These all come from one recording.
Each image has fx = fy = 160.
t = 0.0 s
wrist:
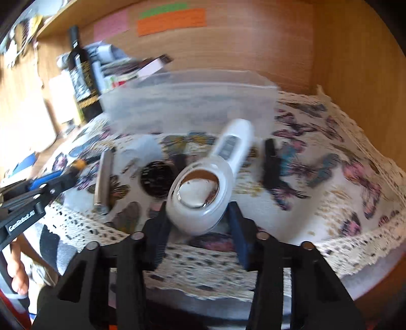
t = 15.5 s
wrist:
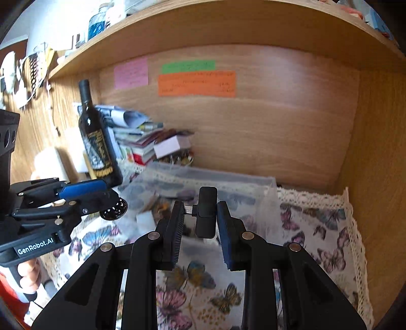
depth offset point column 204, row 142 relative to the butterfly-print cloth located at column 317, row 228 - 18.4 cm
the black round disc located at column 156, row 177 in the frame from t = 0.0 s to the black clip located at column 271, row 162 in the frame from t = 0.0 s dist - 11.0 cm
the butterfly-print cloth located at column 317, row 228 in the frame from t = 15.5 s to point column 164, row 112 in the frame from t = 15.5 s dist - 47.0 cm
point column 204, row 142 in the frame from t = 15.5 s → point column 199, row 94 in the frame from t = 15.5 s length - 12.7 cm
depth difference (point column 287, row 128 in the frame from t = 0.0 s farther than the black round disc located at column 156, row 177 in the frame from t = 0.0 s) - 9.2 cm
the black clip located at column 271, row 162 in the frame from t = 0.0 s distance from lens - 14.3 cm
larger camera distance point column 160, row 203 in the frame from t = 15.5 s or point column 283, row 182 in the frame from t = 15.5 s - point column 283, row 182 in the frame from t = 15.5 s
